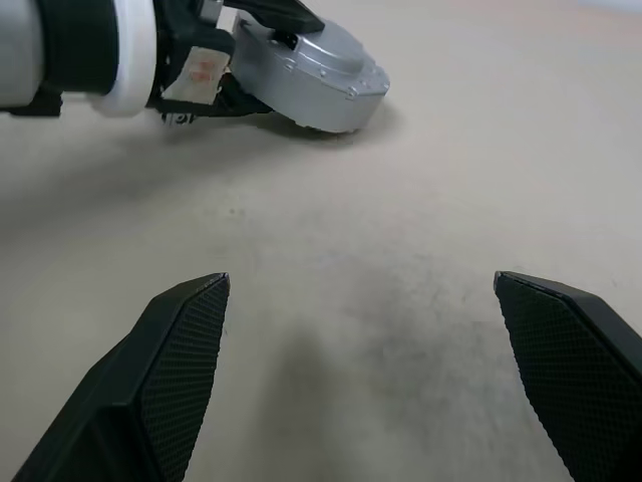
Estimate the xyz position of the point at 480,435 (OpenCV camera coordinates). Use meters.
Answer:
(0.047, 0.056, 0.115)

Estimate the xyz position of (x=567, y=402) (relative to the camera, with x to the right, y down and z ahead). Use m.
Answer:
(0.046, 0.029, 0.072)

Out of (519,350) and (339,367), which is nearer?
(519,350)

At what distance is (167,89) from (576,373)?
0.16 m

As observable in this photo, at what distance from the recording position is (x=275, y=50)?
7.30 inches

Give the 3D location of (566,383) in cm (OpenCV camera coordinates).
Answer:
(4.6, 2.6, 7.3)

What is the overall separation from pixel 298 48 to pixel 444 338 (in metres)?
0.15

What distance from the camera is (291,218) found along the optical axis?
0.576ft

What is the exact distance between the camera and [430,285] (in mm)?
153

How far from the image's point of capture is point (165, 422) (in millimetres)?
64

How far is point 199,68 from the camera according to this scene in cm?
15.9

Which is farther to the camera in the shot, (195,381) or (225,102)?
(225,102)

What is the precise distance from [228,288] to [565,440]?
7.9cm

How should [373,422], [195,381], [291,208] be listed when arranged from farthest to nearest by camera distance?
[291,208] → [373,422] → [195,381]

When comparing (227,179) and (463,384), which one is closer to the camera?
(463,384)

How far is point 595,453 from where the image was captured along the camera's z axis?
6.5 cm

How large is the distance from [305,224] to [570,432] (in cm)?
12.2

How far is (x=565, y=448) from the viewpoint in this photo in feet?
0.24

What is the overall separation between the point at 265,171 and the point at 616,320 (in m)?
0.16

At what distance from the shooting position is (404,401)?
0.12m

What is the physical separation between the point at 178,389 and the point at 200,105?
144mm

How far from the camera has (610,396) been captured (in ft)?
0.20

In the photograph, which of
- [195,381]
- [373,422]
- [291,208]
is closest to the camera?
[195,381]
